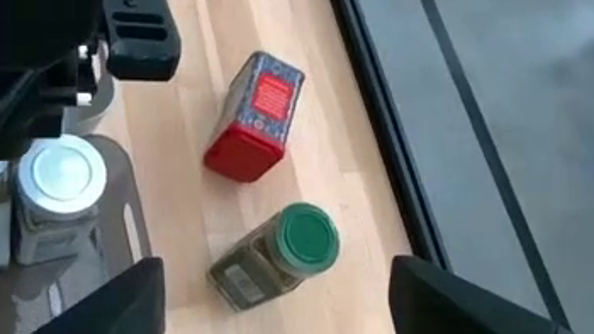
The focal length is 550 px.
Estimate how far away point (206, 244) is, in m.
0.428
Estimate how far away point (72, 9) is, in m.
0.121
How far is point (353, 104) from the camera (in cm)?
54.3
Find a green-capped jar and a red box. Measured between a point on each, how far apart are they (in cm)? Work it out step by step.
Green-capped jar: pixel (268, 260), depth ~ 34.3 cm
Red box: pixel (253, 112), depth ~ 40.8 cm
Difference in the image plane ~ 10.0 cm
Depth difference = 40.8 - 34.3 = 6.5 cm
Distance = sqrt(difference in the image plane**2 + depth difference**2) = sqrt(10.0**2 + 6.5**2) = 11.9 cm
